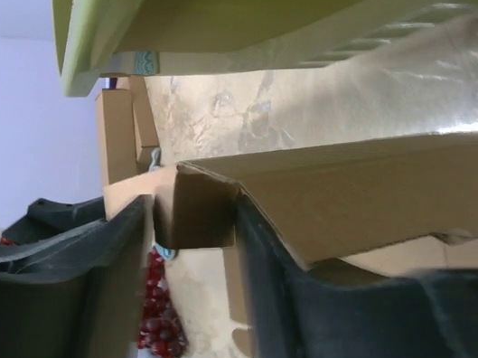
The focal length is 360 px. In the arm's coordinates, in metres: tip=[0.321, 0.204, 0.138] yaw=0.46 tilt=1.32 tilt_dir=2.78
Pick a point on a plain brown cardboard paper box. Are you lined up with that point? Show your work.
Plain brown cardboard paper box: at (336, 201)
Where the gripper would land, going straight down: (405, 185)
Error right in the picture: about 0.050 m, after correcting for the viewing angle (in raw pixels, the point is left of the landing spot)
Error up in the picture: about 0.008 m, after correcting for the viewing angle (in raw pixels, the point is below the landing spot)
Picture right, in the arm's axes = (cos(yaw), sin(yaw)) = (cos(0.46), sin(0.46)) = (0.896, 0.444)
Picture up, in the arm's axes = (-sin(yaw), cos(yaw)) = (-0.444, 0.896)
Move = error right * picture right + error up * picture up = 0.050 * (0.896, 0.444) + 0.008 * (-0.444, 0.896) = (0.041, 0.029) m
Goal = tip + move = (0.321, 0.204) + (0.041, 0.029) = (0.362, 0.233) m
Distance to move = sqrt(0.041^2 + 0.029^2) = 0.050 m
Lined up (within 0.02 m)? 0.050 >= 0.02, so no
